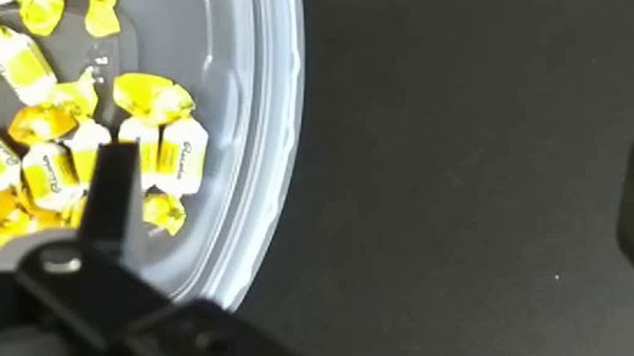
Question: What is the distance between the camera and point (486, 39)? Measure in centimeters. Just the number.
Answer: 33.8

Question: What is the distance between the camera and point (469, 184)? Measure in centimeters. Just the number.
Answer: 34.7

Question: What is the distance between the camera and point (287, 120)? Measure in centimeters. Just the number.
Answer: 31.3

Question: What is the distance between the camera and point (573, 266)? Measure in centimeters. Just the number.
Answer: 35.6

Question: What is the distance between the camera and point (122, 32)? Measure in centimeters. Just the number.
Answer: 32.3

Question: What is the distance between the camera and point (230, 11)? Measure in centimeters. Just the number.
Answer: 31.5

